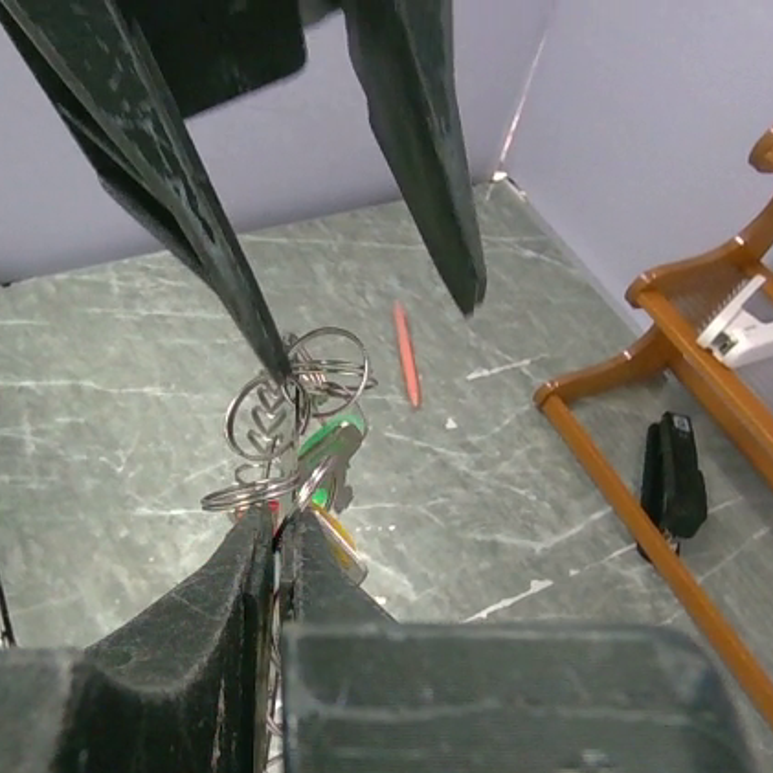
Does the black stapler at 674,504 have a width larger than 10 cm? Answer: No
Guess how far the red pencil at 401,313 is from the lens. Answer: About 79.9 cm
